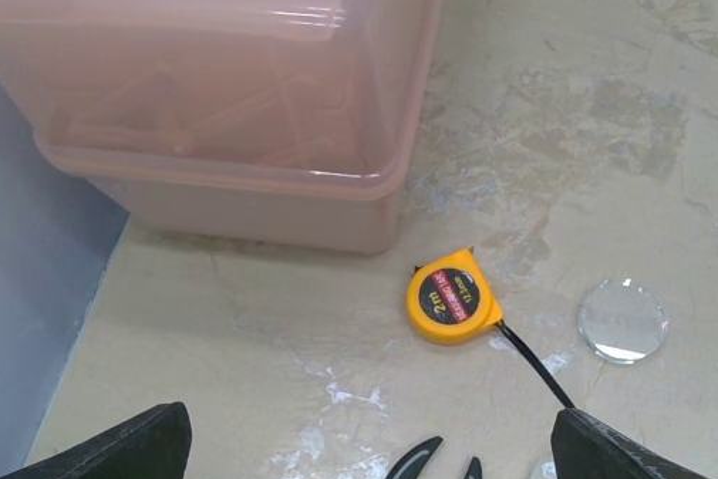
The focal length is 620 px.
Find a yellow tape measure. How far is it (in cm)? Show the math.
Location: (452, 306)
Opposite edges: (411, 321), (487, 282)
Size in the image = √((487 - 411)² + (321 - 282)²) = 85 px
Physical size ≈ 5.7 cm
Depth = focal length × physical size / size in the image = 620 × 5.7 / 85 = 41.6 cm
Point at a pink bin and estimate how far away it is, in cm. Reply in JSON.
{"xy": [213, 90], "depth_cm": 28.7}
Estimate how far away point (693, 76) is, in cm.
48.1
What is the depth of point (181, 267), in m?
0.449
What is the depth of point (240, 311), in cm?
43.5
